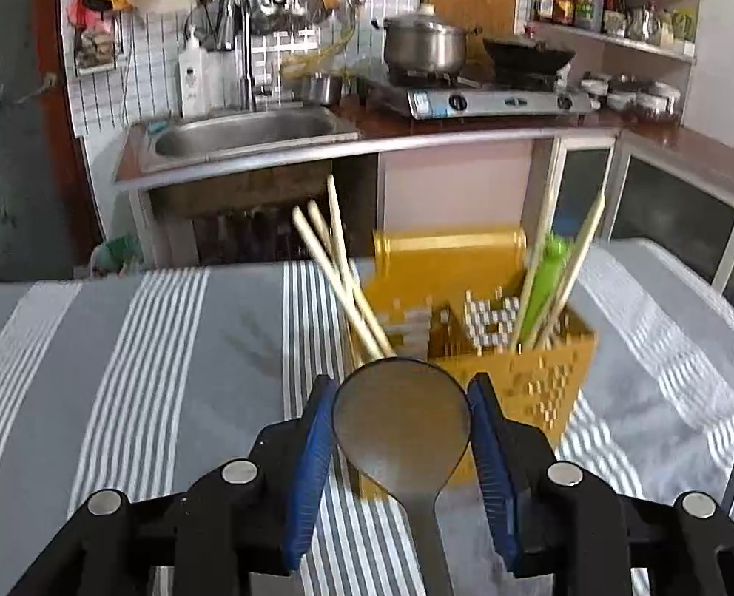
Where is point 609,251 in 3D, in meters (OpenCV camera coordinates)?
(0.347, -0.065, 0.589)

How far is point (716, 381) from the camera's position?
0.372 meters

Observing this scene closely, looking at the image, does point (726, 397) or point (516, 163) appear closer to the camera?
point (726, 397)

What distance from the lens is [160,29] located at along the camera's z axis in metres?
1.114

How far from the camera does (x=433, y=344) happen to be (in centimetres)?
33.0

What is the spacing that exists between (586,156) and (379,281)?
1337 mm

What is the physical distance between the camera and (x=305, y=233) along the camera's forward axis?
0.858ft

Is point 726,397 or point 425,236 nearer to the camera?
point 425,236

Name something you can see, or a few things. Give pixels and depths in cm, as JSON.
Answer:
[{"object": "grey-and-white striped tablecloth", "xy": [67, 367], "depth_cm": 38.6}, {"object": "green utensil", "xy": [543, 279], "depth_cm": 30.3}, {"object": "yellow perforated plastic utensil caddy", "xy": [477, 324], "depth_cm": 32.2}, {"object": "dark translucent plastic rice paddle", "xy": [400, 418], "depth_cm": 11.8}]

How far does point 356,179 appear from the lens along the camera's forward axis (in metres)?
1.178

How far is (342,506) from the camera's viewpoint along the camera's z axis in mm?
301

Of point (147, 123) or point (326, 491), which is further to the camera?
point (147, 123)

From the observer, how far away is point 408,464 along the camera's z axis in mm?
112

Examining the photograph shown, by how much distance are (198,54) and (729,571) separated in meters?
1.459

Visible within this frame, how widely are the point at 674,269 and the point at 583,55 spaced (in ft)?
5.734

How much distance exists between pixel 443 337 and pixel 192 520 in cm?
27.6

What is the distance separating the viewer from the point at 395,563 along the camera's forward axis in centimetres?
26.4

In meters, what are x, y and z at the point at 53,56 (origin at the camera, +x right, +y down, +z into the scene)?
(-0.979, -0.715, 1.007)
